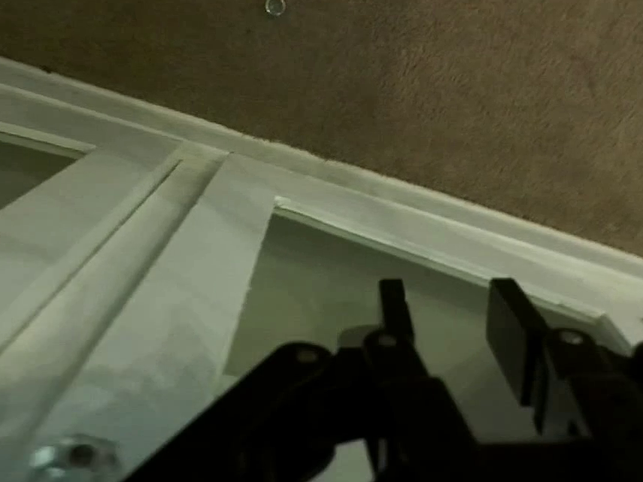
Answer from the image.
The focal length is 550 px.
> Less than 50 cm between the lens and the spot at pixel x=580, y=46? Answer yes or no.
no
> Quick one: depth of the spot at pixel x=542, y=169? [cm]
Around 68.4 cm.
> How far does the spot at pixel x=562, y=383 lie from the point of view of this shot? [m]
Close to 0.103 m.
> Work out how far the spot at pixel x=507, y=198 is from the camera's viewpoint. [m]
0.702 m, roughly.
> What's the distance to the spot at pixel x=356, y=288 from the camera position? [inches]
It's about 24.5 in away.
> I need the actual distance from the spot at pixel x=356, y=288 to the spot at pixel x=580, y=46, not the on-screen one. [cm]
That's roughly 37.9 cm.
